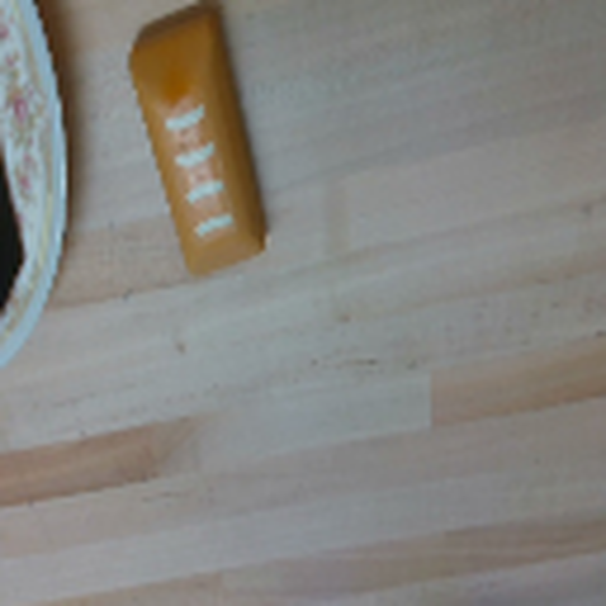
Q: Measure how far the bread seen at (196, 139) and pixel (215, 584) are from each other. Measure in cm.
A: approximately 27.3 cm
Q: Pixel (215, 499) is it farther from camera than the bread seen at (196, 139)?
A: yes
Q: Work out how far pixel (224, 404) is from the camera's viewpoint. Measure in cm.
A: approximately 39.8 cm
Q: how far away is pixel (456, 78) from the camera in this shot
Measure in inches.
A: approximately 12.6 in
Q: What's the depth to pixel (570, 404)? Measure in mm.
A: approximately 397 mm
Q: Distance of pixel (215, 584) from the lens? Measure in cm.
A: approximately 45.8 cm
